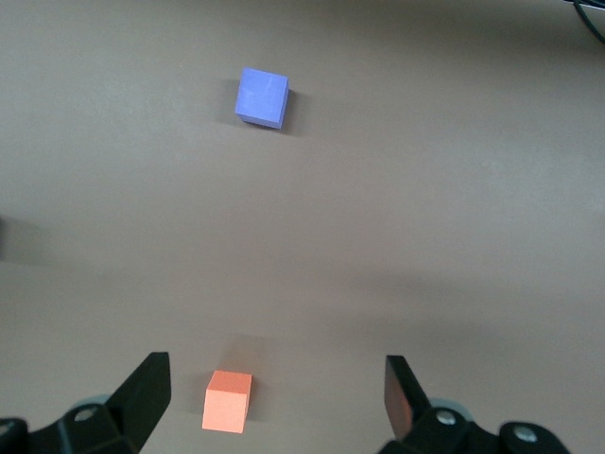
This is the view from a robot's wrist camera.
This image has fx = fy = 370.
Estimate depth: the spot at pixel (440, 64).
53.4 cm
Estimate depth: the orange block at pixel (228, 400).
53.3 cm
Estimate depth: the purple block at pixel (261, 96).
47.8 cm
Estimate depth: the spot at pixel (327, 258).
56.6 cm
